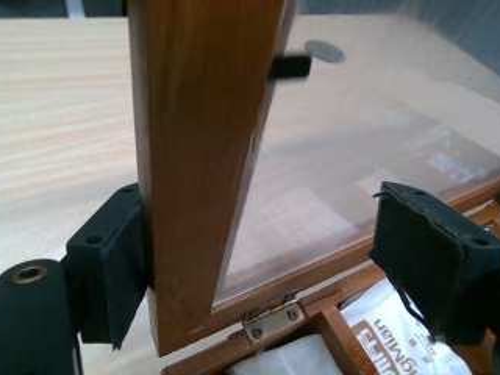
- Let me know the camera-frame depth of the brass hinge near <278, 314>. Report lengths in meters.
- 0.128 m.
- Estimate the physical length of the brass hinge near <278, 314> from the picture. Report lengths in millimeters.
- 23 mm.
